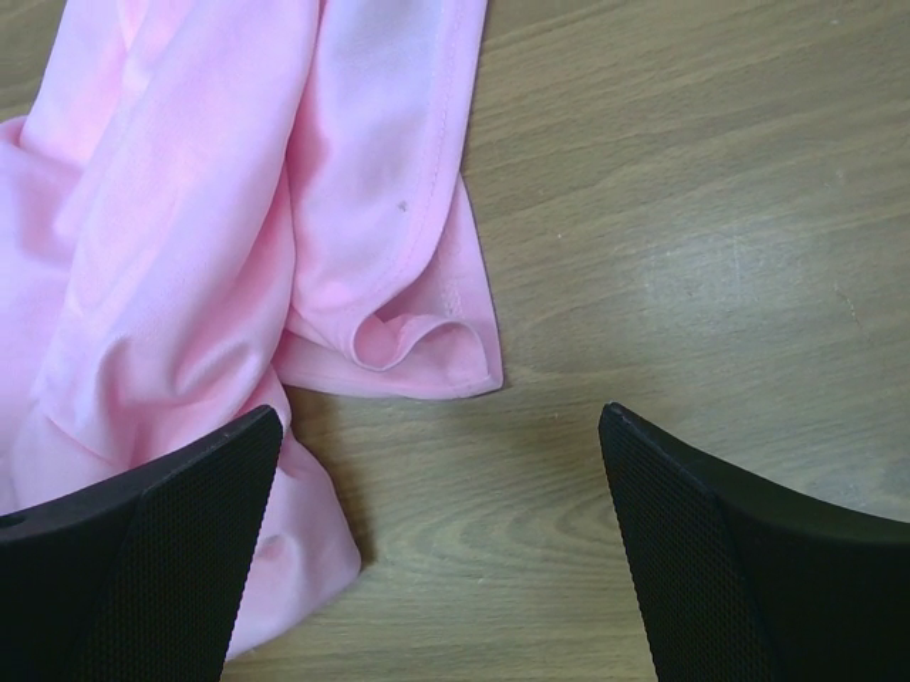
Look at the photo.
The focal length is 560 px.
How far do the fingertips need to slide left or right to match up with the pink cloth seen at (x=235, y=206)? Answer in a sentence.
=> The horizontal offset in the image from the tool tip to the pink cloth seen at (x=235, y=206) is 2.9 inches to the left.
how much further does the gripper need to advance to be level with the pink cloth seen at (x=235, y=206)
Answer in a sentence.
=> The gripper's remaining advance to be level with the pink cloth seen at (x=235, y=206) is 3.5 inches.
